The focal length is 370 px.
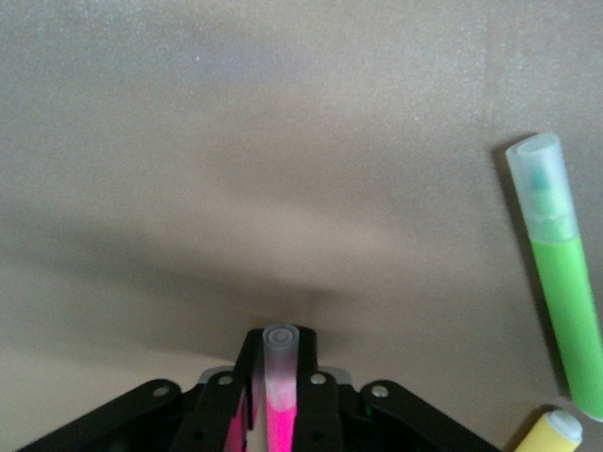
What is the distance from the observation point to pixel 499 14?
10.8 cm

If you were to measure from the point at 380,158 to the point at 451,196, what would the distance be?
0.098ft

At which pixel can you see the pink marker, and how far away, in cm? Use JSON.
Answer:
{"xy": [278, 395], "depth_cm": 15.2}

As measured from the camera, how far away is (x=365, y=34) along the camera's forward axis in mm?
111

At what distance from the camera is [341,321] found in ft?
0.50

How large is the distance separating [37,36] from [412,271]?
0.494 feet

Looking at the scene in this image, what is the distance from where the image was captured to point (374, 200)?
0.13 m

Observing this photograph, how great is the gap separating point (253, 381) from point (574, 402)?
0.14 m

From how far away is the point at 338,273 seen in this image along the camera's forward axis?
14.4 cm

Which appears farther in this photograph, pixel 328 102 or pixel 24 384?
pixel 24 384

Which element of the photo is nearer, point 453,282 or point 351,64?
point 351,64

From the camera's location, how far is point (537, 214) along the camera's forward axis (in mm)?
124

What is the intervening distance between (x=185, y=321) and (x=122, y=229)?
4.6cm

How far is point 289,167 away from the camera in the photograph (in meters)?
0.13

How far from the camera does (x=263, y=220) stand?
0.14 meters

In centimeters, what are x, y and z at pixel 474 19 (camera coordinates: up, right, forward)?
(6.3, 5.1, 10.9)

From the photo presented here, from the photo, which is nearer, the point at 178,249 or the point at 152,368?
the point at 178,249

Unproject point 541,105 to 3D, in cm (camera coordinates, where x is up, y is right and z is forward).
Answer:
(4.0, 7.7, 11.8)
